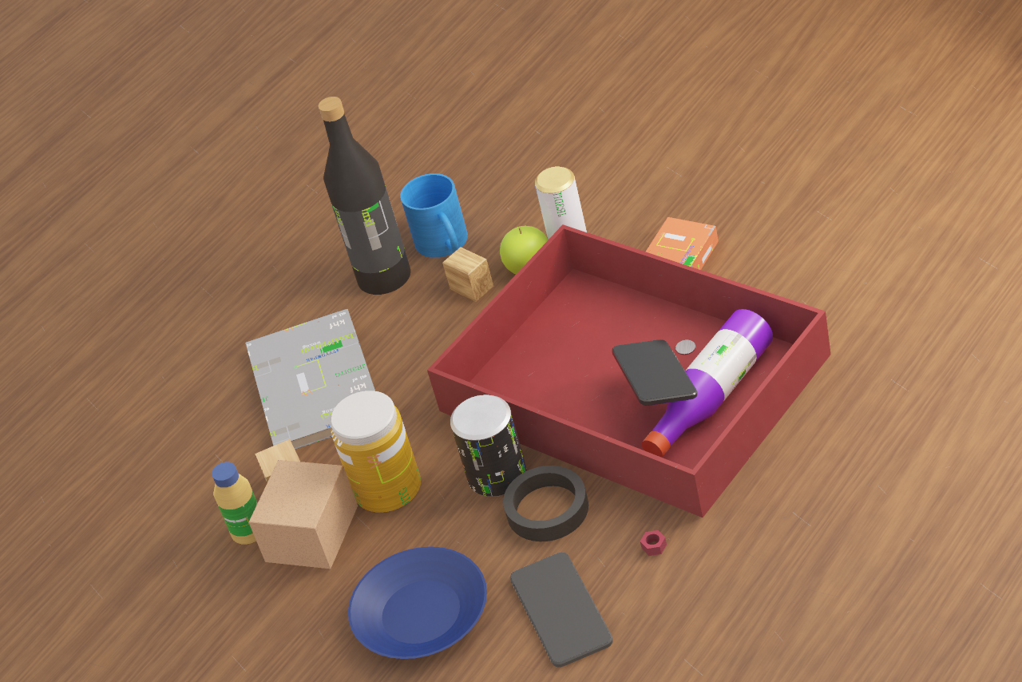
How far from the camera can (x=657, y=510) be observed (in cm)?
248.3

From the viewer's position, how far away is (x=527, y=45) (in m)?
3.215

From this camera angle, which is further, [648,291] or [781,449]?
[648,291]

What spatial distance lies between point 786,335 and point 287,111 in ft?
3.163

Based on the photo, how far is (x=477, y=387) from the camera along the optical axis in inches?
101.75

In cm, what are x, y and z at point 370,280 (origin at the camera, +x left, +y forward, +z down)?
(19.2, 284.6, -8.2)

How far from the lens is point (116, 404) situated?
280.3cm

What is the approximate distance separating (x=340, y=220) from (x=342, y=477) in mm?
413

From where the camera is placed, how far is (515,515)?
2.489m

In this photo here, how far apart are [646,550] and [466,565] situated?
0.211 m

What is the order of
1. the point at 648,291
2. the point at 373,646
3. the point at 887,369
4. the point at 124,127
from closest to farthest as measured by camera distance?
the point at 373,646 → the point at 887,369 → the point at 648,291 → the point at 124,127

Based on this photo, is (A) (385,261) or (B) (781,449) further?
(A) (385,261)

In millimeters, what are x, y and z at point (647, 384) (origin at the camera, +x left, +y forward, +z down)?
(-164, 2520, 52)

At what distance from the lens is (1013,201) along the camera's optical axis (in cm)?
275.1

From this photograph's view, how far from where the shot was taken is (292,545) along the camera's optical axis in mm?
2503

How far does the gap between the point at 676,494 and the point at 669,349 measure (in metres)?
0.217

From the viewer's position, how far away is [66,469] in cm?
273.2
